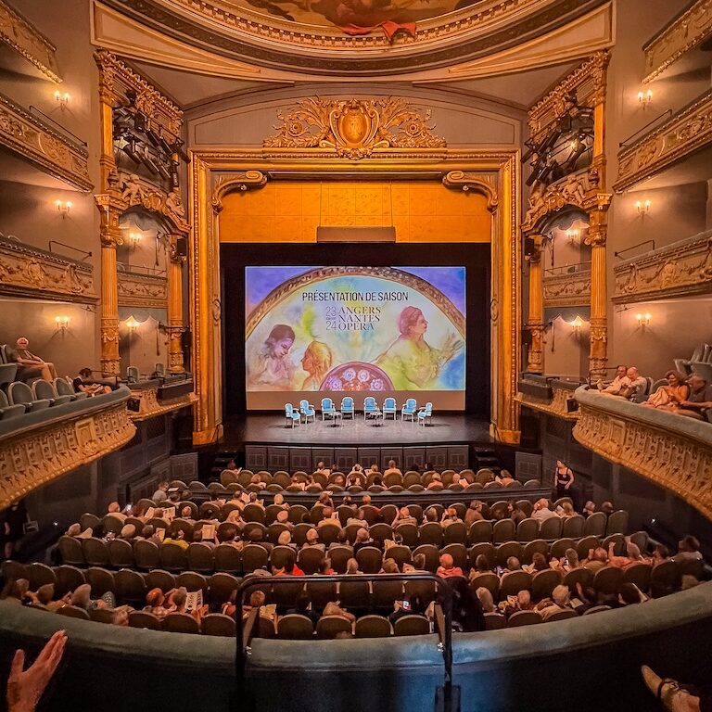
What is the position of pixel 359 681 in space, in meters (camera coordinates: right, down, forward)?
(0.02, 1.87, 2.86)

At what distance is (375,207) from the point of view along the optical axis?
50.1 ft

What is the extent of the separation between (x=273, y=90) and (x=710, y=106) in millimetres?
10852

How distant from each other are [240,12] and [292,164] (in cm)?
378

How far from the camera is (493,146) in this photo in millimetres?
14562

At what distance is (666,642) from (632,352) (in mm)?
8902

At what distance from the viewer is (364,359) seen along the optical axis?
16.0 m

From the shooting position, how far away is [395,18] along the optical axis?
12.8m

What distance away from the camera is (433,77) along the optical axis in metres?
13.6

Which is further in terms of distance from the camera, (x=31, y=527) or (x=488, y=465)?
(x=488, y=465)

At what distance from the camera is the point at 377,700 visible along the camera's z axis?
2.88 m

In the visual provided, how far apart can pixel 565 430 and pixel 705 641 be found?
9.02 meters

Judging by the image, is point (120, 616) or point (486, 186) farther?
point (486, 186)

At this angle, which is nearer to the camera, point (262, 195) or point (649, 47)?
point (649, 47)

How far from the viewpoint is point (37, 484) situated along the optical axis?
684cm

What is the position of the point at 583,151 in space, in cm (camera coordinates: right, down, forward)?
(548, -492, 1204)

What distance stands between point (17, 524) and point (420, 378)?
1142 cm

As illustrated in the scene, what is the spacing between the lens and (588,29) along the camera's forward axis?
36.8 feet

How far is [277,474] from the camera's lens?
10.3 meters

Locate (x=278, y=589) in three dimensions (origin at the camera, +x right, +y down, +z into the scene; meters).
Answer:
(-0.84, 2.53, 5.43)

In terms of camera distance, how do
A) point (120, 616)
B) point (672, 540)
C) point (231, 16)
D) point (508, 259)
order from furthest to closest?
point (508, 259), point (231, 16), point (672, 540), point (120, 616)

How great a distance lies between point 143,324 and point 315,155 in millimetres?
6815

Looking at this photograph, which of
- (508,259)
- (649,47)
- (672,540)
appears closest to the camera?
(672,540)
